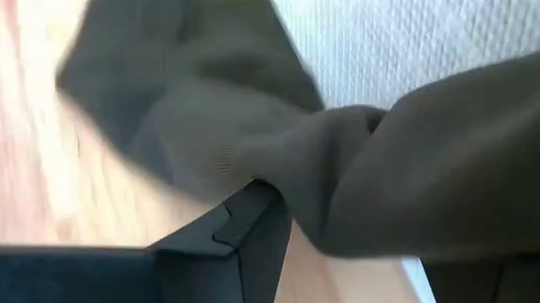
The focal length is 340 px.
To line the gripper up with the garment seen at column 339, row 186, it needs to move 5 millimetres to the left.
